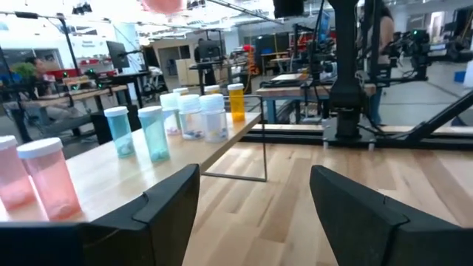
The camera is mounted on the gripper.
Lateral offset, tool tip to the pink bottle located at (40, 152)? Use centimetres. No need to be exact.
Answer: 16 centimetres left
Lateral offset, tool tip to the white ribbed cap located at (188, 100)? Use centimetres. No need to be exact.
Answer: 8 centimetres left
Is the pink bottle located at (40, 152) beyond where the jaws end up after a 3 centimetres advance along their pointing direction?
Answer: yes
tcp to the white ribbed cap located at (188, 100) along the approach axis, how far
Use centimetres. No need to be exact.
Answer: approximately 24 centimetres
